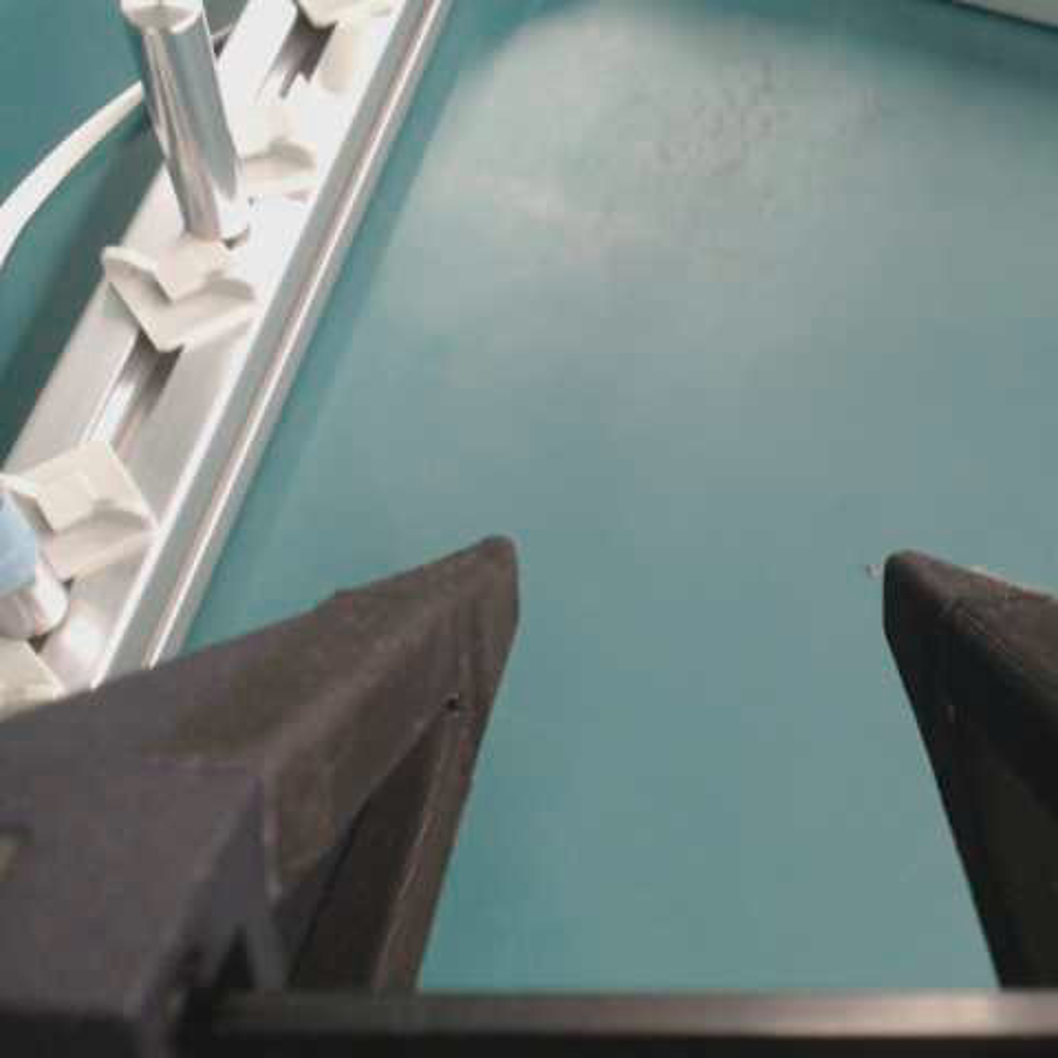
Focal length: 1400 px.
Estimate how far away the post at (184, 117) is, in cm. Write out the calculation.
Real span ≈ 1.1 cm
Edge pixels: (155, 126), (223, 106)
Apparent span = √((223 - 155)² + (126 - 106)²) = 71 px
Distance from the camera = focal length × real span / apparent span = 1400 × 1.1 / 71 = 21.7 cm
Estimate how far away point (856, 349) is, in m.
0.297
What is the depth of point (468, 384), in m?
0.281
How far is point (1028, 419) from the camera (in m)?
0.295
